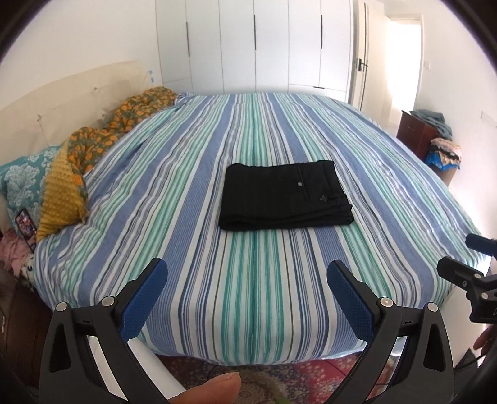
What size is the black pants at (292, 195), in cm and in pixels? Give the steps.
Real size ≈ 31.4 cm
Opposite edges: (221, 198), (345, 193)
Size in the image = √((345 - 221)² + (198 - 193)²) = 124 px
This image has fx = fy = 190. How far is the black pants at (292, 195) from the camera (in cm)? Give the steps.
Distance = focal length · real size / size in the image = 190 · 31.4 / 124 = 48.1 cm
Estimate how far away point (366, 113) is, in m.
2.286
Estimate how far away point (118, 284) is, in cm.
29.6
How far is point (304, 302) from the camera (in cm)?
27.5
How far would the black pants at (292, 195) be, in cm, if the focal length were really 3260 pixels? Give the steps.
Distance = focal length · real size / size in the image = 3260 · 31.4 / 124 = 825.5 cm
